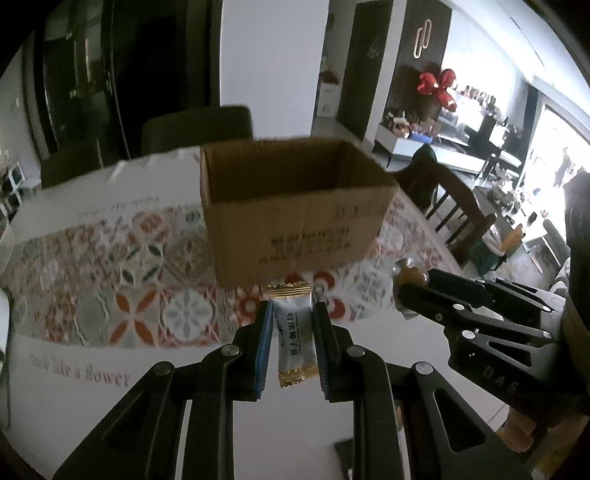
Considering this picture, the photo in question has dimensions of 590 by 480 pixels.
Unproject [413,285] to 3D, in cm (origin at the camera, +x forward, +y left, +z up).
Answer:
(13.9, -8.3, -2.3)

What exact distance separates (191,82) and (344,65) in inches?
103.76

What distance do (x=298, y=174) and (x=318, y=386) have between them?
313mm

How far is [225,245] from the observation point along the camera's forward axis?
0.23 meters

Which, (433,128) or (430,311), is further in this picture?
(433,128)

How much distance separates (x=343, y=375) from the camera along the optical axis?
68 mm

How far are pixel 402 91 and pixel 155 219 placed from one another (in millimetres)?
2673

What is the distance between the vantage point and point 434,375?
2.26 inches

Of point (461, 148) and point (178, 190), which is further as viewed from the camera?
point (461, 148)

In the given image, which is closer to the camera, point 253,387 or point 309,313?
point 253,387

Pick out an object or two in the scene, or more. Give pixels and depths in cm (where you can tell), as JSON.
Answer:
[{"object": "white candy packet", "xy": [295, 334], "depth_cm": 11.5}, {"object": "white table", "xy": [111, 388]}]

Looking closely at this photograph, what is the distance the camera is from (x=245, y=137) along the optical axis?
63.9 cm

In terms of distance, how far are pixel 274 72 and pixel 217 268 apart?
1.29 metres

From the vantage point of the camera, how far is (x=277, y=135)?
4.468 feet

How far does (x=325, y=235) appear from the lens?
275 mm

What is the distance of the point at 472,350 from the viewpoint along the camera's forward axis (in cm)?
7.1

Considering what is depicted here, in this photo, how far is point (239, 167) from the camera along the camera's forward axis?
1.036ft

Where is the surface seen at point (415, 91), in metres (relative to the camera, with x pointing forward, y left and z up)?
(1.818, -1.398, 1.810)
